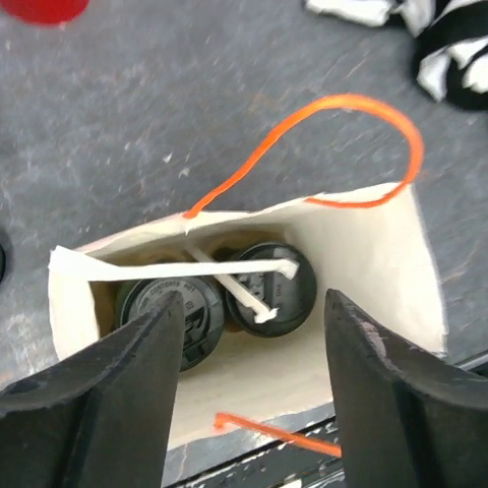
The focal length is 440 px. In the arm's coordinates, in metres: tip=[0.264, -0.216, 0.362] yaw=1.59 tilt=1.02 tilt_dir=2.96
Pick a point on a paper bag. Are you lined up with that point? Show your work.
Paper bag: at (354, 229)
Spot straight below the gripper: (155, 295)
Gap right in the image ≈ 0.130 m
Gap up in the image ≈ 0.051 m
Image right, in the arm's axes = (cos(yaw), sin(yaw)) = (cos(1.59), sin(1.59)) = (-0.019, 1.000)
Image up, in the arm's axes = (-sin(yaw), cos(yaw)) = (-1.000, -0.019)
Move = gap right × image right + gap up × image up = 0.130 × (-0.019, 1.000) + 0.051 × (-1.000, -0.019) = (-0.053, 0.129) m
Goal = tip + move = (0.264, -0.216) + (-0.053, 0.129) = (0.211, -0.087) m
Distance to move = √((-0.053)² + 0.129²) = 0.139 m
Lined up (within 0.02 m)? 0.139 ≥ 0.02, so no
